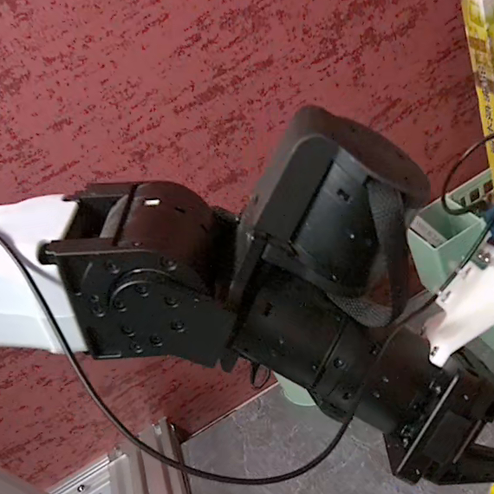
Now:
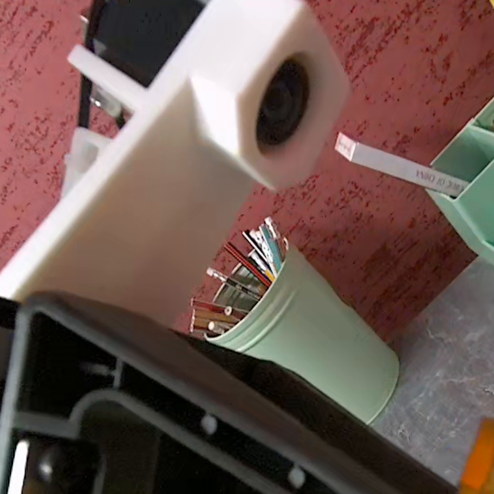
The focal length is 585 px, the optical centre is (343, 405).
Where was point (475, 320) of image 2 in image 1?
hidden
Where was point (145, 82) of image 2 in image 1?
moved
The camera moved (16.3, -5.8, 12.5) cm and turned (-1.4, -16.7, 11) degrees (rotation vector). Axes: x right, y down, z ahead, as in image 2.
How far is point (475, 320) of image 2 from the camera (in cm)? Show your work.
In image 1: hidden, so can't triangulate
Depth by eye ≈ 52.9 cm
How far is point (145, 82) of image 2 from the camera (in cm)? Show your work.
In image 1: it moved, so can't triangulate
Depth by eye ≈ 12.4 cm
